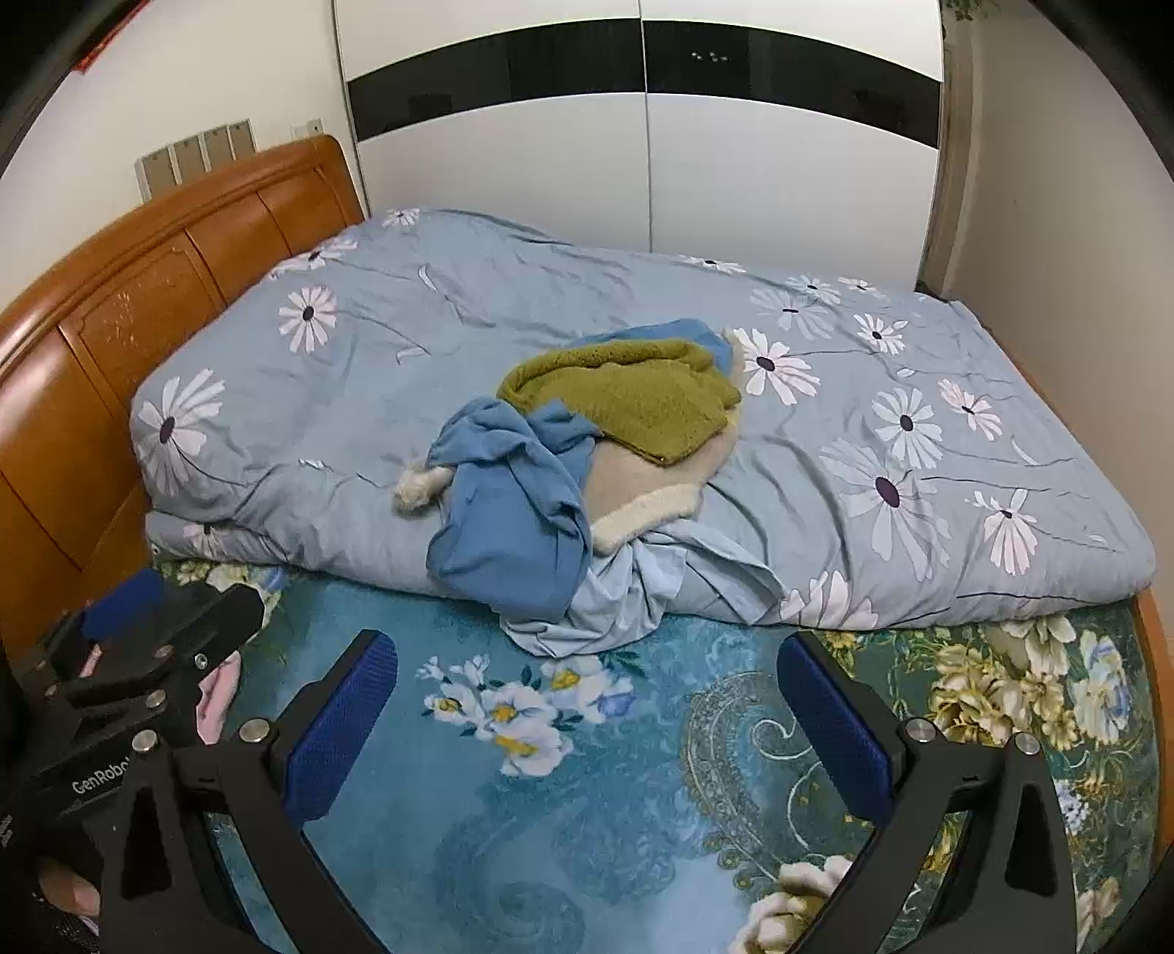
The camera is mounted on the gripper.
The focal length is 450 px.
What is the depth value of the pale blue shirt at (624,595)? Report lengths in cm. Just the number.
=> 44.8
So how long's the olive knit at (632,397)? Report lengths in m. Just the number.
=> 0.257
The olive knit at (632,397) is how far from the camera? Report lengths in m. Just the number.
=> 0.546
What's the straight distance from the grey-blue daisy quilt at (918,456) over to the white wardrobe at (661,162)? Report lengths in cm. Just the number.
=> 118.0
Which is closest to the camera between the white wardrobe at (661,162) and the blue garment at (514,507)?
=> blue garment
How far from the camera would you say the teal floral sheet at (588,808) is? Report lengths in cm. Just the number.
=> 35.3
